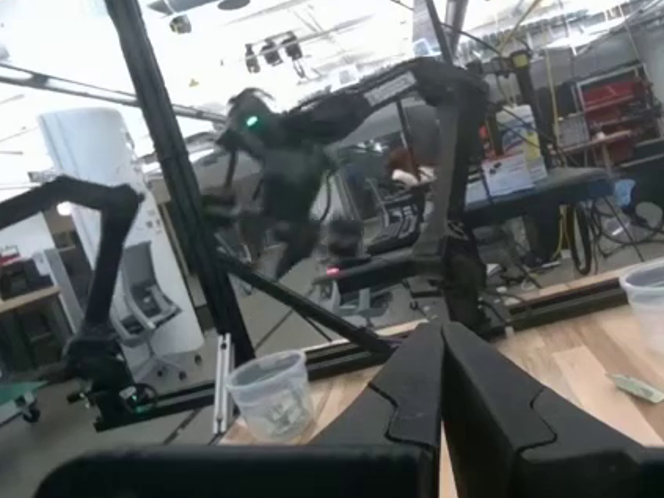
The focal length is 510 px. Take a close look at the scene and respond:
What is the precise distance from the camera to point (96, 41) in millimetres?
3803

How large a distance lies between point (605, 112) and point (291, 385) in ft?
14.419

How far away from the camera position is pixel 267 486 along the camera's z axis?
0.037 m

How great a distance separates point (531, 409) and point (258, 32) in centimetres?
470.9

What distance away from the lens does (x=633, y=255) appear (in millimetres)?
3307

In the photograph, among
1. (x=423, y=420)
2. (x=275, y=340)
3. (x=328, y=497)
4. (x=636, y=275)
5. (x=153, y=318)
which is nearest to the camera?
(x=328, y=497)

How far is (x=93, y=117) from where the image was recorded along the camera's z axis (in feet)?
12.092

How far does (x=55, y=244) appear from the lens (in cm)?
395.5

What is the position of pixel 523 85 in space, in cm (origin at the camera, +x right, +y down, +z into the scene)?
(62.9, -53.6, 161.6)

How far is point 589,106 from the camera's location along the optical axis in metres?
4.140

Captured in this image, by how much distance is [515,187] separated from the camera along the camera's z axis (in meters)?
1.278

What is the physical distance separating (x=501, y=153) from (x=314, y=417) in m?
0.962

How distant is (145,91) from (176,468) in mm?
825

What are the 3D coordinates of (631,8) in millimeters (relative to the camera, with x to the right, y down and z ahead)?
(2461, -1978, 3930)

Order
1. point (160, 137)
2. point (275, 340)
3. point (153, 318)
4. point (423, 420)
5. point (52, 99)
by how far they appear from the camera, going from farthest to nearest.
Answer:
point (52, 99) → point (153, 318) → point (275, 340) → point (160, 137) → point (423, 420)

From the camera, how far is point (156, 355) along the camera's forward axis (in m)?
3.718

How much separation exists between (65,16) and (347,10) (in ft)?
6.774

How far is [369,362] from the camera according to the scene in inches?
30.89

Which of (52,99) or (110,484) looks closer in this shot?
(110,484)

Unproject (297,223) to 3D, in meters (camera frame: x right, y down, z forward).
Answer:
(-0.038, -0.028, 0.594)

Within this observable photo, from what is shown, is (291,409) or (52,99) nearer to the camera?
(291,409)

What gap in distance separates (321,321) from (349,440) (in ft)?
2.394

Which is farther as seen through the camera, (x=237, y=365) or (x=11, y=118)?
(x=11, y=118)
